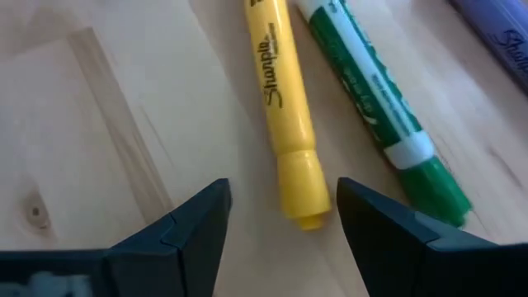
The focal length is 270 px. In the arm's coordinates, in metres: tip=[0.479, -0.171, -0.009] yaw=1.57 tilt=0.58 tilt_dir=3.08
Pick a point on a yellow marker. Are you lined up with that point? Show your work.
Yellow marker: pixel (282, 107)
Going straight down, the gripper lands at: (288, 191)
Offset right in the image ≈ -0.003 m
Offset up in the image ≈ 0.029 m
Image right, in the arm's axes = (cos(yaw), sin(yaw)) = (cos(1.57), sin(1.57)) = (0.001, 1.000)
Image up, in the arm's axes = (-sin(yaw), cos(yaw)) = (-1.000, 0.001)
Move = offset right * image right + offset up * image up = -0.003 * (0.001, 1.000) + 0.029 * (-1.000, 0.001) = (-0.029, -0.003) m
New position = tip + move = (0.479, -0.171) + (-0.029, -0.003) = (0.450, -0.174) m
Distance to move = sqrt((-0.029)^2 + (-0.003)^2) = 0.029 m
Lined up (within 0.02 m)? 0.029 >= 0.02, so no
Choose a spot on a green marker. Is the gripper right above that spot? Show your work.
Green marker: pixel (378, 115)
Going straight down, the gripper lands at: (288, 191)
Offset right in the image ≈ 0.034 m
Offset up in the image ≈ 0.028 m
Image right, in the arm's axes = (cos(yaw), sin(yaw)) = (cos(1.57), sin(1.57)) = (0.001, 1.000)
Image up, in the arm's axes = (-sin(yaw), cos(yaw)) = (-1.000, 0.001)
Move = offset right * image right + offset up * image up = 0.034 * (0.001, 1.000) + 0.028 * (-1.000, 0.001) = (-0.028, 0.034) m
New position = tip + move = (0.479, -0.171) + (-0.028, 0.034) = (0.451, -0.137) m
Distance to move = sqrt((-0.028)^2 + 0.034^2) = 0.044 m
Lined up (within 0.02 m)? 0.044 >= 0.02, so no
